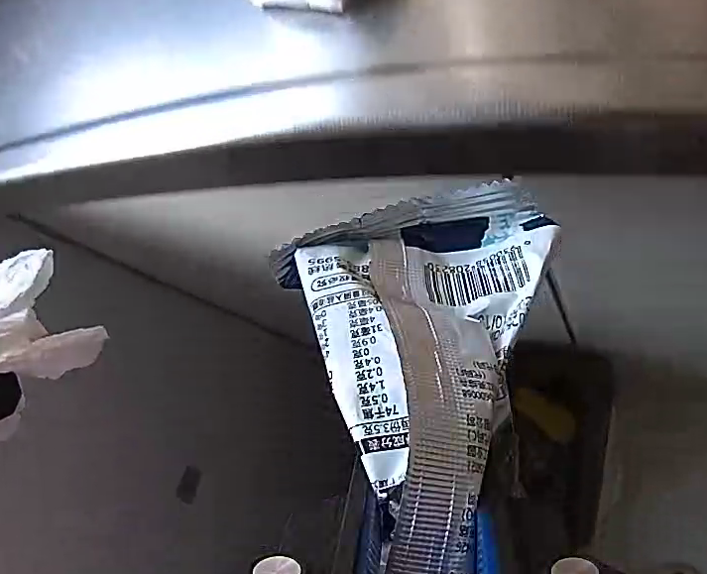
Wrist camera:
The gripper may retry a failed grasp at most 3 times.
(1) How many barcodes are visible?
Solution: One
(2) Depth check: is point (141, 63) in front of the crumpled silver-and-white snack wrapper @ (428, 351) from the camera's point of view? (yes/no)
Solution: No
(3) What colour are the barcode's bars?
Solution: Black
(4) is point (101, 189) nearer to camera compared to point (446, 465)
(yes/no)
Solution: No
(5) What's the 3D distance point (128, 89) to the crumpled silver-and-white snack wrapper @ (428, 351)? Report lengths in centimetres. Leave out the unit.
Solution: 18.5
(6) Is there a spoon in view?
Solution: No, there is no spoon in view.
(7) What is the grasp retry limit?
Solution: 3 times
